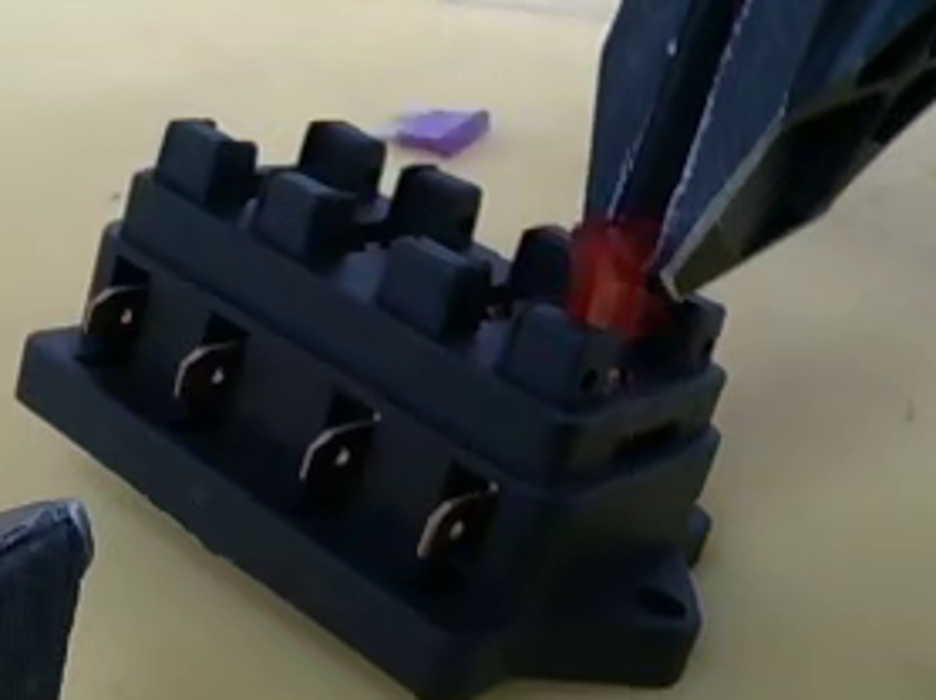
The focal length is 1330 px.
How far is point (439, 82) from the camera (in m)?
0.300
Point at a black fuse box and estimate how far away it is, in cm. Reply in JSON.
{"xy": [365, 402], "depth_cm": 13.3}
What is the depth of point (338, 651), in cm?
13.6
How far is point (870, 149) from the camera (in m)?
0.126
